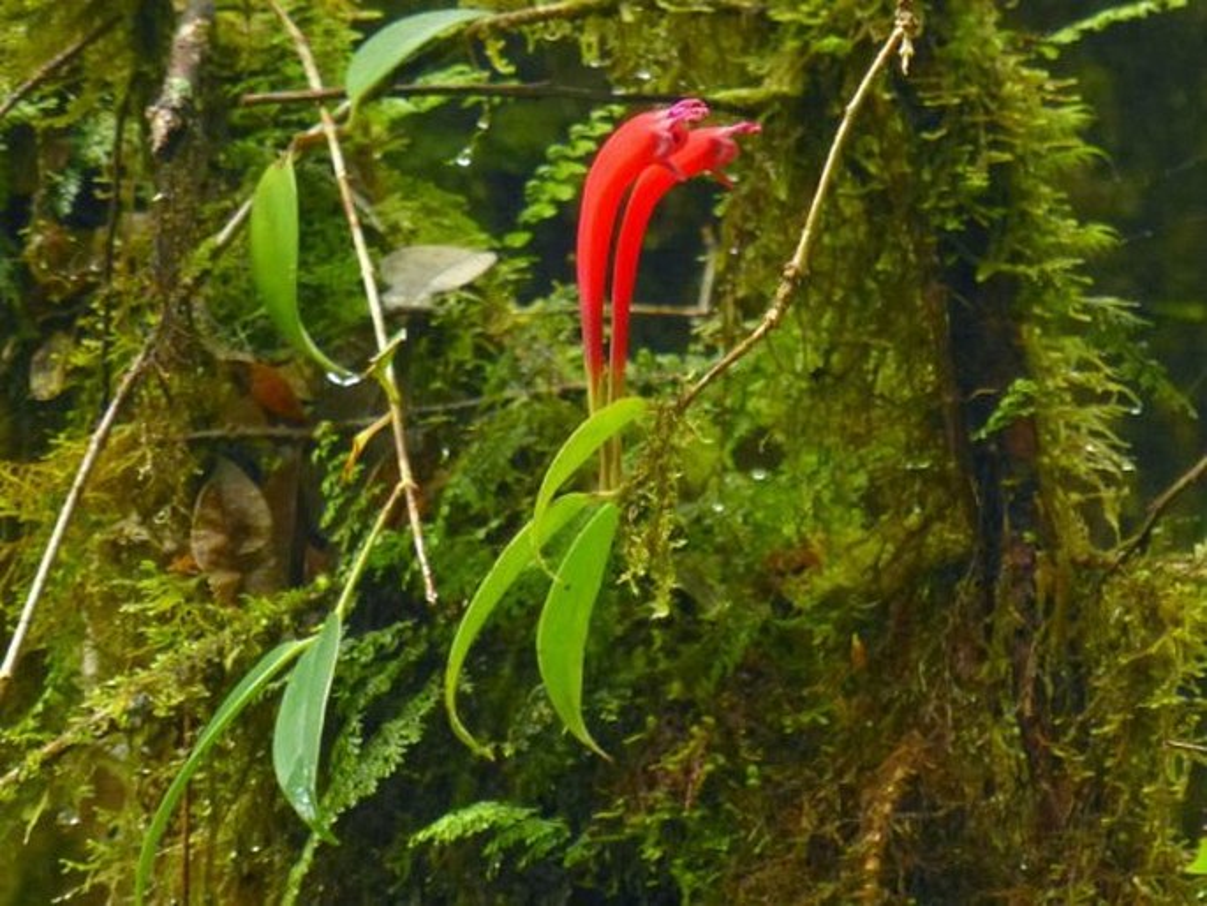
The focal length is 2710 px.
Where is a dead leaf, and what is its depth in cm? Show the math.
Location: (233, 534)
Edge pixels: (221, 460), (244, 591)
Span in the image = sqrt((244 - 221)**2 + (591 - 460)**2) = 133 px
Physical span ~ 3.5 cm
Depth = focal length * physical span / span in the image = 2710 * 3.5 / 133 = 71.3 cm
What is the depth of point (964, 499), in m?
0.67
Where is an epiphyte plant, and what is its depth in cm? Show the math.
Location: (592, 517)
Edge pixels: (487, 755), (666, 110)
Span in the image = sqrt((666 - 487)**2 + (755 - 110)**2) = 669 px
Physical span ~ 14.4 cm
Depth = focal length * physical span / span in the image = 2710 * 14.4 / 669 = 58.3 cm
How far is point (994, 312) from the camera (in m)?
0.67
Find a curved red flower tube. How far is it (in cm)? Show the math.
Location: (605, 212)
Edge pixels: (591, 409), (651, 113)
Span in the image = sqrt((651 - 591)**2 + (409 - 113)**2) = 302 px
Physical span ~ 6.7 cm
Depth = focal length * physical span / span in the image = 2710 * 6.7 / 302 = 60.1 cm
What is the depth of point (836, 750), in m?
0.66
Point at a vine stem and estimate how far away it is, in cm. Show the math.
Location: (813, 214)
Edge pixels: (682, 411), (911, 13)
Span in the image = sqrt((911 - 682)**2 + (411 - 13)**2) = 459 px
Physical span ~ 9.9 cm
Depth = focal length * physical span / span in the image = 2710 * 9.9 / 459 = 58.5 cm
